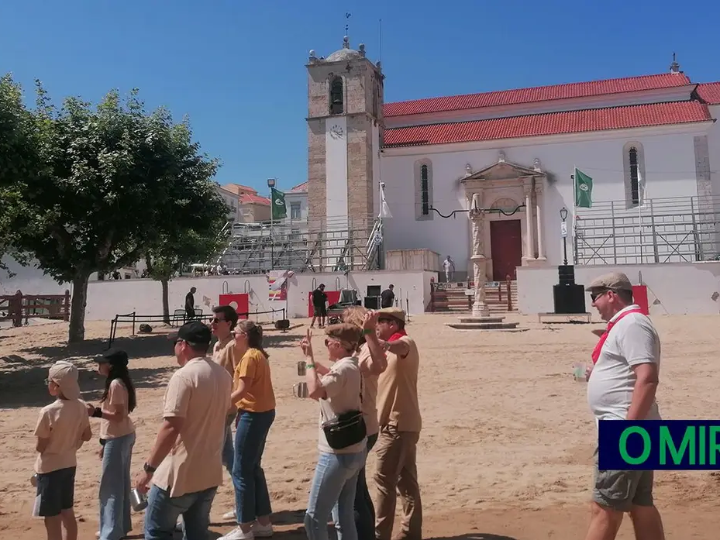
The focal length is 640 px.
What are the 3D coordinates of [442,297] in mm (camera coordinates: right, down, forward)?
(3486, 1136, 26610)

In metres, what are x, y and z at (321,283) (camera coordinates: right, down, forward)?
(-1.62, 0.59, 27.10)

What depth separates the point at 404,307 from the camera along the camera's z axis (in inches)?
1014

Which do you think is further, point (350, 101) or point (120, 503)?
point (350, 101)

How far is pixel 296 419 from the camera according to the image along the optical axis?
9.07m

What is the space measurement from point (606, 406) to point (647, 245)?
26225 mm

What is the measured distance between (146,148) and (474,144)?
1881 cm

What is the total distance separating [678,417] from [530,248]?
871 inches

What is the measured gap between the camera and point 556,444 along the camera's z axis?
7350 millimetres

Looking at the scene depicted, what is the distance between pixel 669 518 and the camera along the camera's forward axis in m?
5.01

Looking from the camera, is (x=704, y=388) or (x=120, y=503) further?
(x=704, y=388)

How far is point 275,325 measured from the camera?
21.6 metres

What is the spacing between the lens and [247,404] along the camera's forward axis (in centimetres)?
473

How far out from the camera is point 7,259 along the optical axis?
39514 mm

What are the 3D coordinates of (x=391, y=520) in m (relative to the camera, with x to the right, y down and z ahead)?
(0.22, 1.75, 4.45)

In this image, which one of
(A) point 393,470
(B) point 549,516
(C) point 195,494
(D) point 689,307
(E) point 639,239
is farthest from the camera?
(E) point 639,239

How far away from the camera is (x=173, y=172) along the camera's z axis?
1753 centimetres

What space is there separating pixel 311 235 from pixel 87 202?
51.2 ft

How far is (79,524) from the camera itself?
17.5ft

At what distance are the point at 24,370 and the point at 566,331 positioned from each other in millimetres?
13765

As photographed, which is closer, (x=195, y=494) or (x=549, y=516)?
(x=195, y=494)

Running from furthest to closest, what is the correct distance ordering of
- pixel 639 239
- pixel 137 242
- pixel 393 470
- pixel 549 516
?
pixel 639 239 > pixel 137 242 > pixel 549 516 > pixel 393 470

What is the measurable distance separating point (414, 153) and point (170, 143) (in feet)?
57.4
